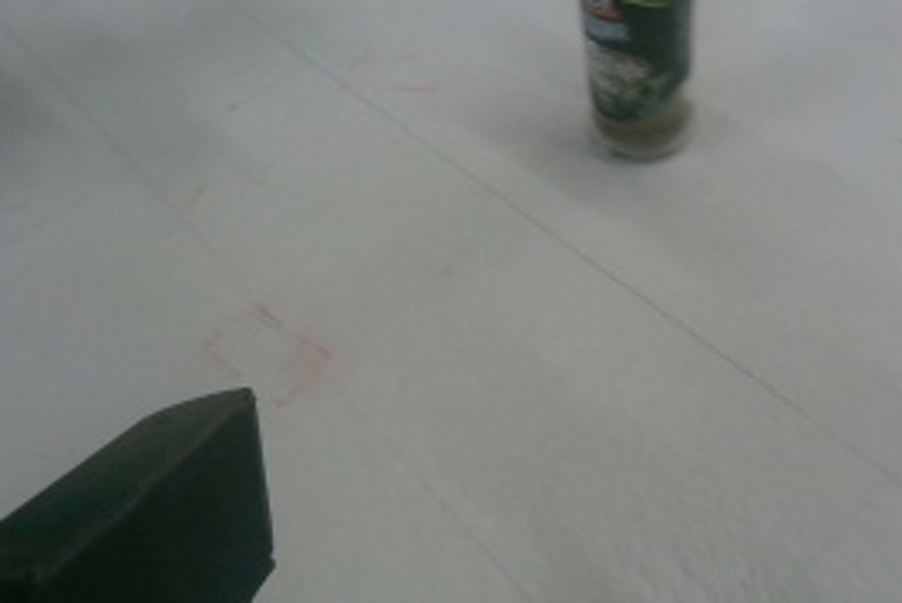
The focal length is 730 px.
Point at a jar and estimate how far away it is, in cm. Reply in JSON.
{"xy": [634, 58], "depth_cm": 23.9}
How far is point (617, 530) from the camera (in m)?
0.198
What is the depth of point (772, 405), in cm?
21.3
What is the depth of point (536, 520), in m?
0.203
